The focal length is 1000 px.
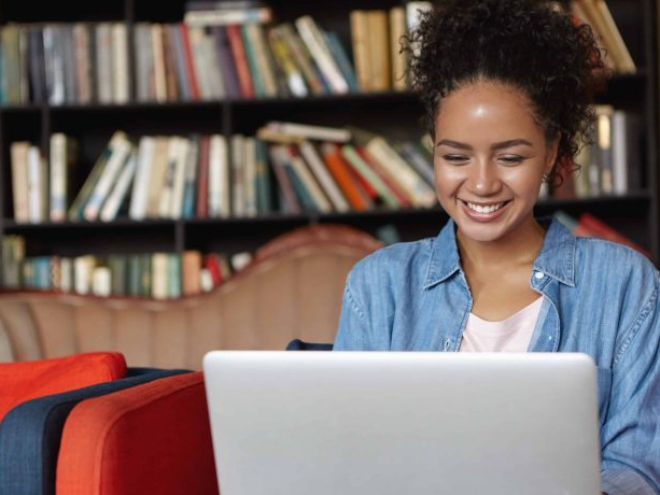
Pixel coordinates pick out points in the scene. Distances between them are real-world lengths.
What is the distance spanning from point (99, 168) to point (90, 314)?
0.74 metres

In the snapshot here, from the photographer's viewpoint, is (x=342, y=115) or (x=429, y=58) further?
(x=342, y=115)

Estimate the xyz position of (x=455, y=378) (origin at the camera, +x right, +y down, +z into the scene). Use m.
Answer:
(0.11, 0.12, 0.89)

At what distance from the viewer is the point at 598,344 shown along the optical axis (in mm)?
1356

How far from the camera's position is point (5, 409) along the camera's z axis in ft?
5.45

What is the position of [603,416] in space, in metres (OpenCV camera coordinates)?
(0.36, 0.22, 1.32)

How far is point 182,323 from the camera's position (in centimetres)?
268

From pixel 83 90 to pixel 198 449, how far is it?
84.5 inches

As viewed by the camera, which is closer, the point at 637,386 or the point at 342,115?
the point at 637,386

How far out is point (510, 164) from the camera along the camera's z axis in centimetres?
140

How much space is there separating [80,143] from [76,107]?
0.28m

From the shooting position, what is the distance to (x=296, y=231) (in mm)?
2766

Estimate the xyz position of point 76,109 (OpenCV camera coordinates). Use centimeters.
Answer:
(-84, -46, 335)

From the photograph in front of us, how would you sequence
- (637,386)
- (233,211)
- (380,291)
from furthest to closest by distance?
(233,211), (380,291), (637,386)

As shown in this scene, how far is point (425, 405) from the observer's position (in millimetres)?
901

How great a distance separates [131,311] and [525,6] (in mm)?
1561

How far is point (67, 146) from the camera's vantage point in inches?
131

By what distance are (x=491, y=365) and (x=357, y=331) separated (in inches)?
25.4

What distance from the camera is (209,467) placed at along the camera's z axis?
1479 millimetres

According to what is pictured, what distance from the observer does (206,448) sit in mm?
1470

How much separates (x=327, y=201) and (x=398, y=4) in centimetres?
75

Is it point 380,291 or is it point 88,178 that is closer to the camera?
point 380,291

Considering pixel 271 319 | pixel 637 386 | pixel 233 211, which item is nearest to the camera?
pixel 637 386
